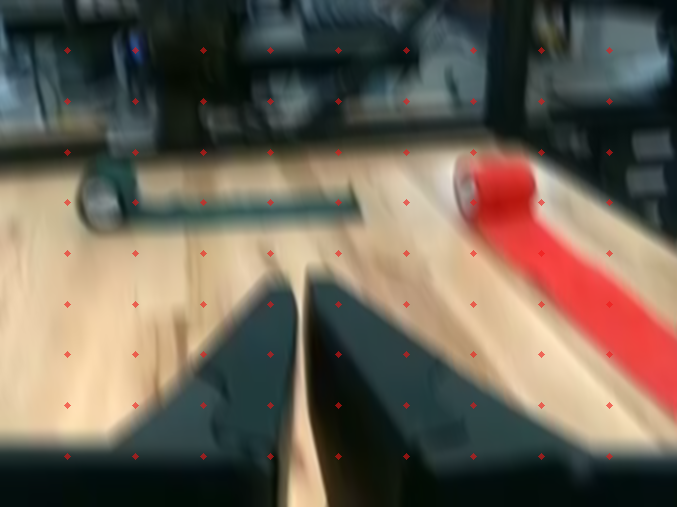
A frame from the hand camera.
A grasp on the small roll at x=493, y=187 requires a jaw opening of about 4.4 cm.
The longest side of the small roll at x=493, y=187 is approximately 6.5 cm.
